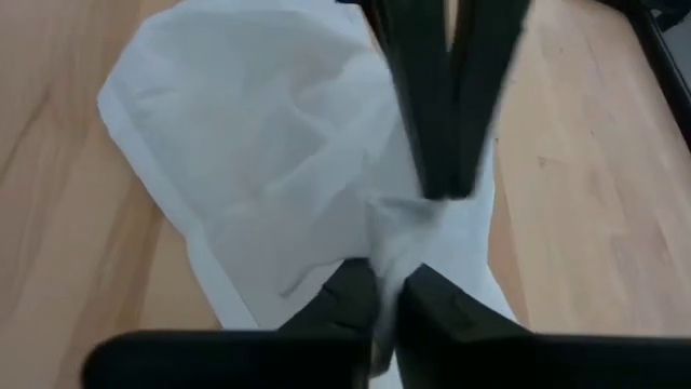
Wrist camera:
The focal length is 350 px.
Distance the end effector must still advance to come level with the towel seen at [259, 142]?
a) 11.1 cm b) 15.8 cm c) 32.1 cm d) 22.5 cm
Answer: a
Tell me whether the towel seen at [259, 142] sits left of the fingers.
a) No b) Yes
Answer: b
you need to point at the towel seen at [259, 142] - up or down in your camera picture?
a) up b) down
Answer: a
